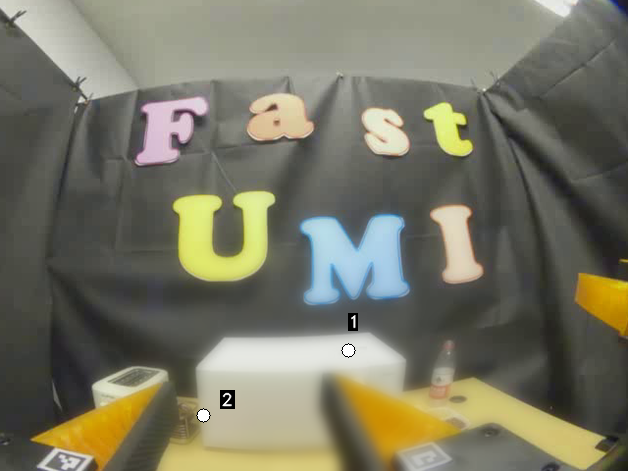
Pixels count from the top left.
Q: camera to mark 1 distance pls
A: 68 cm.
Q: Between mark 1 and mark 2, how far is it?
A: 37 cm.
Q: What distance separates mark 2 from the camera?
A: 54 cm.
